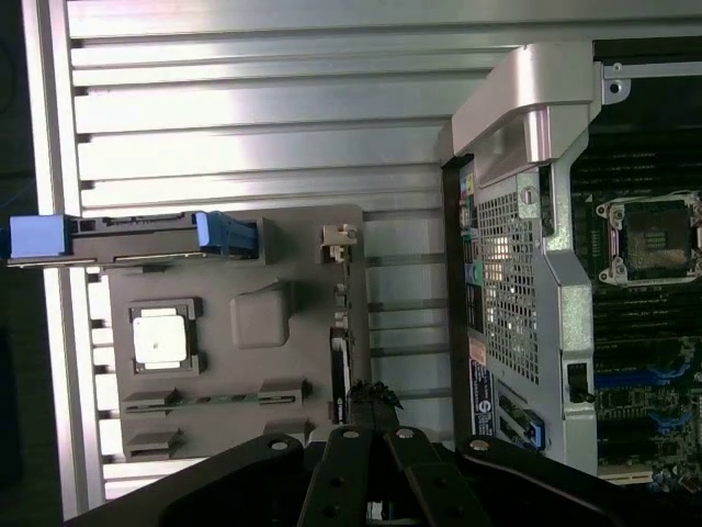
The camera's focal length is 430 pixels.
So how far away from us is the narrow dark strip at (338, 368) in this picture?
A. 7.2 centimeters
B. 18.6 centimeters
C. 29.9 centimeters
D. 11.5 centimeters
C. 29.9 centimeters
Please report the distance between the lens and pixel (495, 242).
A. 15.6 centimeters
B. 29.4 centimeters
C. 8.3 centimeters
B. 29.4 centimeters
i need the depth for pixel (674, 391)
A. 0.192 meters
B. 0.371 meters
B. 0.371 meters
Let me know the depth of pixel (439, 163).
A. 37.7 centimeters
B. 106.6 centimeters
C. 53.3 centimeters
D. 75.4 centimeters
A. 37.7 centimeters
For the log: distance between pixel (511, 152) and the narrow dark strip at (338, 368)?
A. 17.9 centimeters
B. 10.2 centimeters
A. 17.9 centimeters
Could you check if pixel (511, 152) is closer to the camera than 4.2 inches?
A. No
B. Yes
A. No
